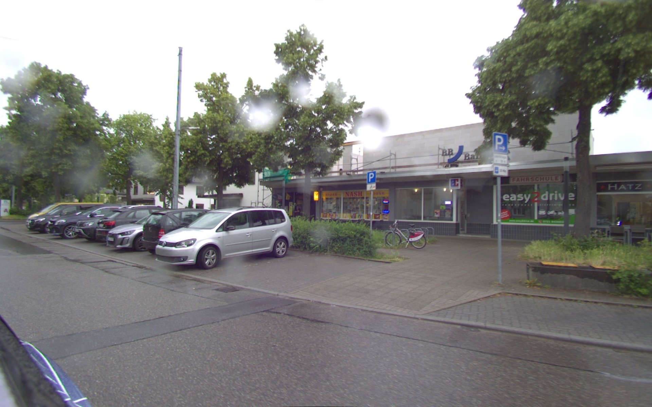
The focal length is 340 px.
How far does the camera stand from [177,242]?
8.78 metres

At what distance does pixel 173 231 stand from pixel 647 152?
17.9 meters

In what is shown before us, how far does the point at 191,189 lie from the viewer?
57904 millimetres

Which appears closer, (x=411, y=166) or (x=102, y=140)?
(x=411, y=166)

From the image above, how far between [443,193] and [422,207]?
3720 millimetres

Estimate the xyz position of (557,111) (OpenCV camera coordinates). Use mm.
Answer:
(7104, -2651, 10180)

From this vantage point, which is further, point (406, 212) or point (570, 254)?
point (406, 212)

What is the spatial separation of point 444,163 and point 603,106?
298 inches

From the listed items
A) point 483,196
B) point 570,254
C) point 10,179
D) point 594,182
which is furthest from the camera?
point 10,179

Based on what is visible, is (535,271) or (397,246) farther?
(397,246)

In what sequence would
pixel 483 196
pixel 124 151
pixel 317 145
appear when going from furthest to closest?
pixel 124 151 > pixel 483 196 > pixel 317 145

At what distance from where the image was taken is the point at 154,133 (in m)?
30.9

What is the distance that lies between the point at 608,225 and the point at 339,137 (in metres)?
13.8

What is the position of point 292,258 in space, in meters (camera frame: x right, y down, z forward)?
(-0.91, 1.78, 10.92)

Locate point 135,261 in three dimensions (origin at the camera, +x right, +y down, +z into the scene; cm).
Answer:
(-574, 178, 1049)

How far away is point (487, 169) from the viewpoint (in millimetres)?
17402

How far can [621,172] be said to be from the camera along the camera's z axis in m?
15.1

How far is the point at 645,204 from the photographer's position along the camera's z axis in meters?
22.1

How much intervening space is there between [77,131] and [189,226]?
27.0m

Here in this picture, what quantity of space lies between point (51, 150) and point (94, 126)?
396cm

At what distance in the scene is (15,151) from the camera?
27.7 m

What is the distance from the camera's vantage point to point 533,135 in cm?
1273

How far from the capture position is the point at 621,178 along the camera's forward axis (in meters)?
15.2
